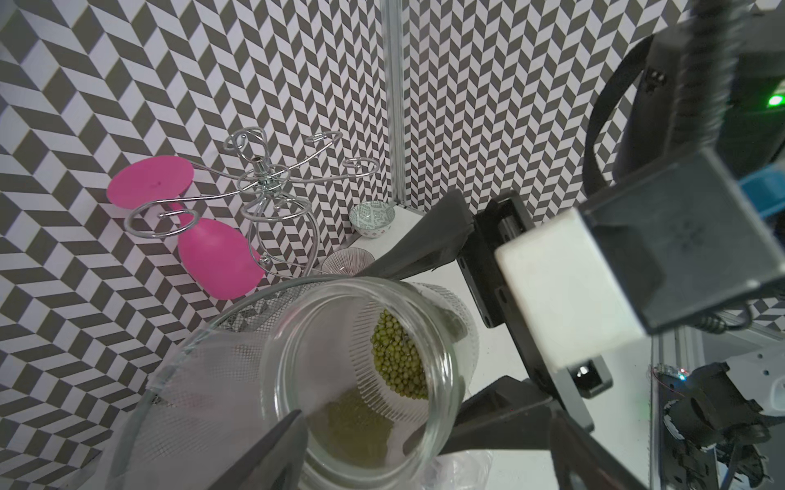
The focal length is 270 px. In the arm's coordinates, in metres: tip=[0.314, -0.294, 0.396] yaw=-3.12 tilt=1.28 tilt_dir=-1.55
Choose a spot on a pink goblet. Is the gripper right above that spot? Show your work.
Pink goblet: at (211, 259)
Going straight down, the gripper lands at: (413, 449)
Gap right in the image ≈ -0.247 m
Gap up in the image ≈ 0.209 m
Image right, in the arm's axes = (cos(yaw), sin(yaw)) = (cos(-3.12), sin(-3.12)) = (-1.000, -0.022)
Image up, in the arm's axes = (-sin(yaw), cos(yaw)) = (0.022, -1.000)
Move = gap right × image right + gap up × image up = -0.247 × (-1.000, -0.022) + 0.209 × (0.022, -1.000) = (0.252, -0.204) m
New position = tip + move = (0.314, -0.294) + (0.252, -0.204) = (0.566, -0.498) m
Length of the move = √(0.252² + (-0.204)²) = 0.324 m
Lined up (within 0.02 m)? 0.324 ≥ 0.02, so no
